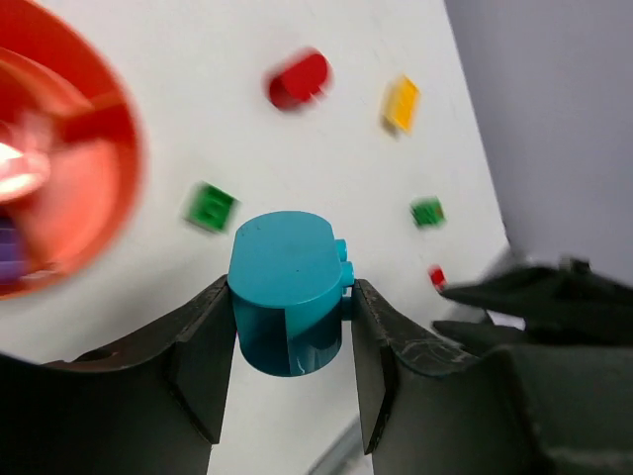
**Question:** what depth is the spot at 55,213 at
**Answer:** 25.8 cm.

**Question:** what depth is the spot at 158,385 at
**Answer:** 7.2 cm.

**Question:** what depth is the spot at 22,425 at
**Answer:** 4.3 cm.

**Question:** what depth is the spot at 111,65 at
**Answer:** 29.2 cm.

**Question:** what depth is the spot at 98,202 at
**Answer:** 26.9 cm.

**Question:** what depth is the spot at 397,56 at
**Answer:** 49.8 cm.

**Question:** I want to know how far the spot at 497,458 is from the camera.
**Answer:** 4.0 cm.

